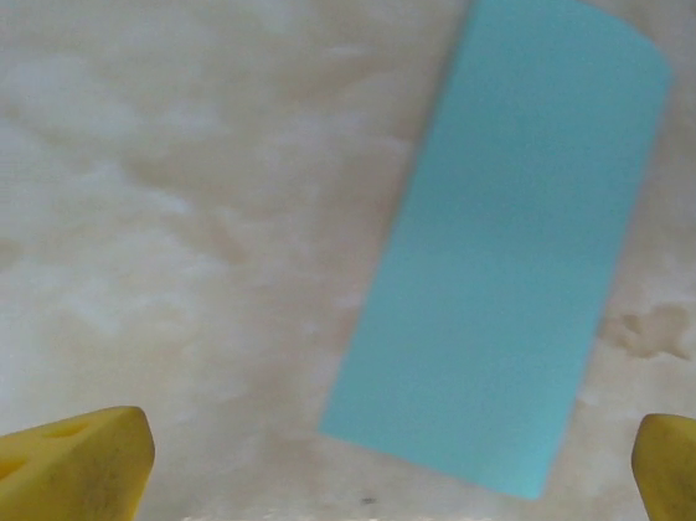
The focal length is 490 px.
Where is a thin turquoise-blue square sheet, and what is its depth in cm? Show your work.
Position in the image: (462, 372)
Edges: (428, 466), (593, 9)
Span in pixels = √((593 - 428)² + (466 - 9)²) = 486 px
Actual span ≈ 21.4 cm
Distance from the camera = focal length · actual span / span in pixels = 490 · 21.4 / 486 = 21.6 cm
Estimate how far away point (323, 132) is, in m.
0.19
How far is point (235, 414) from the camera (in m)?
0.18
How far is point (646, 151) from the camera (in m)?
0.23
